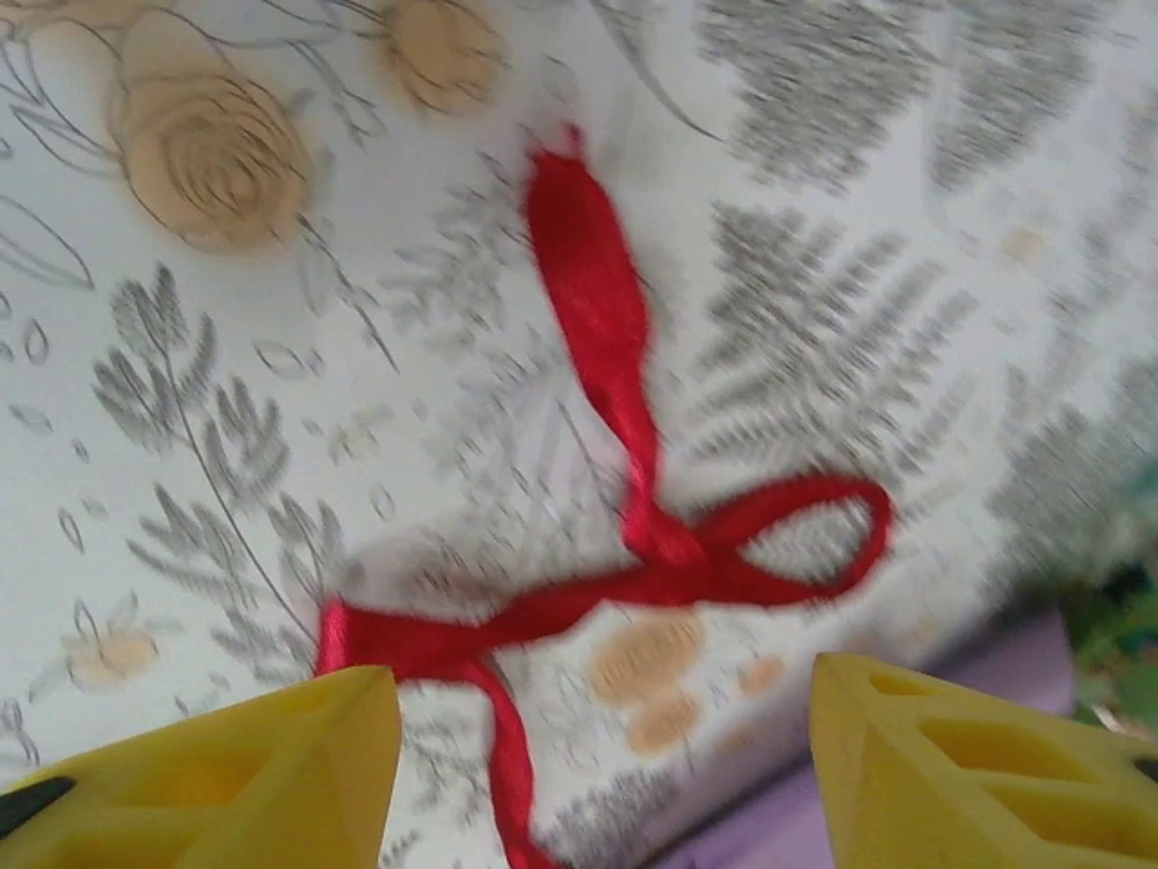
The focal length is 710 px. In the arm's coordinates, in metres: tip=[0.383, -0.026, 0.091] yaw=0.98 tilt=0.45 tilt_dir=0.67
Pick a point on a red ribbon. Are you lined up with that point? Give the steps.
Red ribbon: pixel (690, 565)
Spot straight below the gripper: (447, 425)
Offset right in the picture ≈ 0.056 m
Offset up in the picture ≈ -0.054 m
Picture right, in the arm's axes = (cos(yaw), sin(yaw)) = (cos(0.98), sin(0.98)) = (0.557, 0.830)
Picture up, in the arm's axes = (-sin(yaw), cos(yaw)) = (-0.830, 0.557)
Move = offset right * picture right + offset up * picture up = 0.056 * (0.557, 0.830) + (-0.054) * (-0.830, 0.557) = (0.076, 0.016) m
Goal = tip + move = (0.383, -0.026) + (0.076, 0.016) = (0.459, -0.010) m
Length of the move = sqrt(0.076^2 + 0.016^2) = 0.078 m
Lined up (within 0.02 m)? 0.078 >= 0.02, so no
